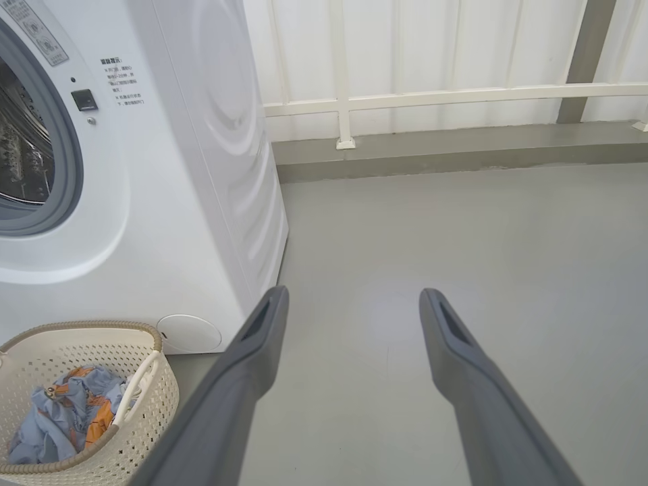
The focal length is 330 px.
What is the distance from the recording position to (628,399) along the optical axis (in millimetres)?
460

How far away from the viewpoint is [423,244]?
0.834 metres

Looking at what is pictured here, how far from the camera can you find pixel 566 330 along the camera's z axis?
0.577 meters

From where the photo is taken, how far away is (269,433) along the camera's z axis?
505mm

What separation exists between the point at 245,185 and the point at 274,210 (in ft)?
0.626

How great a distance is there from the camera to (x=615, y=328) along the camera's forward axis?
56.3 centimetres

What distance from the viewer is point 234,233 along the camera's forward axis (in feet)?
1.743

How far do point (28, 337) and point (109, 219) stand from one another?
0.279 meters

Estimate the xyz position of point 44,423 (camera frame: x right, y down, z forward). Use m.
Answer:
(-0.389, 0.251, 0.468)

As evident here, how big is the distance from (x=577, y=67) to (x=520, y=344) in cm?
102.6

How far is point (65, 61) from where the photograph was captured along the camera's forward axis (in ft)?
1.139

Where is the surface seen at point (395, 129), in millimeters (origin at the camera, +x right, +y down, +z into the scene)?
(281, -451, 1307)

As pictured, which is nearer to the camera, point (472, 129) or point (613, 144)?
point (613, 144)

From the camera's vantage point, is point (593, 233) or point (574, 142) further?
point (574, 142)

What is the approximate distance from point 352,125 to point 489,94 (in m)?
0.496

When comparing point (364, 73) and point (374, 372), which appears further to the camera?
point (364, 73)

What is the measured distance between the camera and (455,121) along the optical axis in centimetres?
127.4
